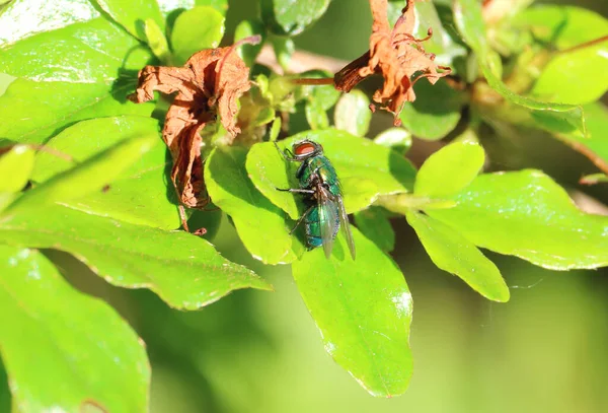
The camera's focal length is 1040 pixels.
From the lens, the spot at column 126, row 69 is about eight centimetres away.
The straight-line distance between the spot at column 350, row 321 and the spot at column 215, row 73 is two centimetres.
As far as I can tell, the green leaf at column 349, row 165 is eight centimetres from the camera.
The green bottle fly has a depth from the camera of eight centimetres.
As far as I can tell, the spot at column 371, row 273 is eight centimetres from the camera.
